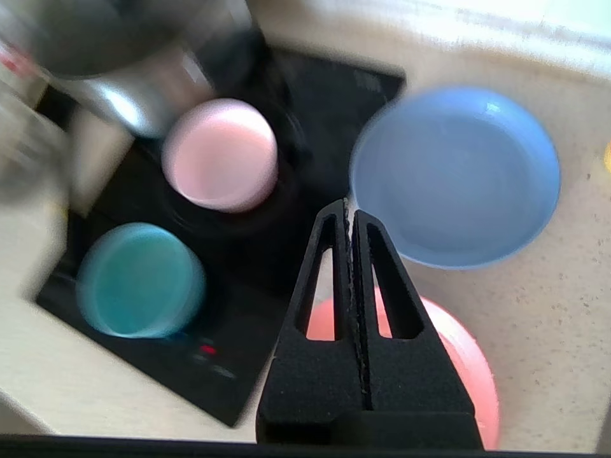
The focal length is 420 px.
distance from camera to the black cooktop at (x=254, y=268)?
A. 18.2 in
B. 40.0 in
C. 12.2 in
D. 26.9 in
A. 18.2 in
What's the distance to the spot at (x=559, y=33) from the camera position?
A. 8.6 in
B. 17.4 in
B. 17.4 in
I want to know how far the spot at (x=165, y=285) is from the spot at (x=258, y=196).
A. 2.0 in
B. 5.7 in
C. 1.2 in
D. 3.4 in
B. 5.7 in
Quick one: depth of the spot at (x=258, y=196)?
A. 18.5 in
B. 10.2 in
A. 18.5 in
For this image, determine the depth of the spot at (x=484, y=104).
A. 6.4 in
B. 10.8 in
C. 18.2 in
C. 18.2 in
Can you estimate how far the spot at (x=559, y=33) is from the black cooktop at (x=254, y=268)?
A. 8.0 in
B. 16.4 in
B. 16.4 in
